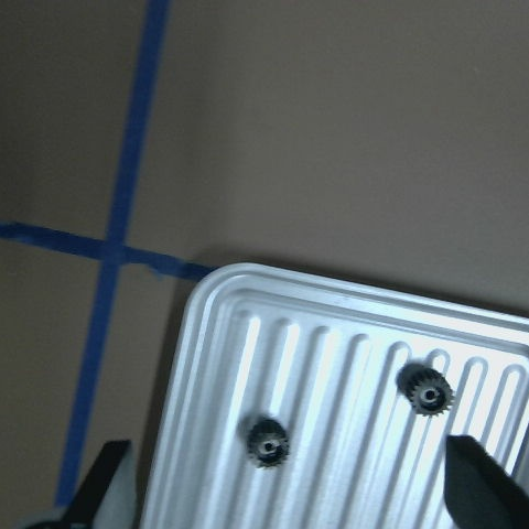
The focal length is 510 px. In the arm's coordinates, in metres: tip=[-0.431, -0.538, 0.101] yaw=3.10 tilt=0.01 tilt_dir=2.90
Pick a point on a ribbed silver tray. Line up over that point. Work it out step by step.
Ribbed silver tray: at (345, 331)
Going straight down, the gripper lands at: (269, 359)
Error right in the picture ≈ 0.037 m
Error up in the picture ≈ 0.014 m
Picture right, in the arm's axes = (cos(yaw), sin(yaw)) = (cos(3.10), sin(3.10)) = (-0.999, 0.042)
Picture up, in the arm's axes = (-sin(yaw), cos(yaw)) = (-0.042, -0.999)
Move = error right × picture right + error up × picture up = 0.037 × (-0.999, 0.042) + 0.014 × (-0.042, -0.999) = (-0.038, -0.012) m
New position = tip + move = (-0.431, -0.538) + (-0.038, -0.012) = (-0.469, -0.550) m
Length of the move = √((-0.038)² + (-0.012)²) = 0.040 m
Already lined up (within 0.02 m)? 0.040 ≥ 0.02, so no
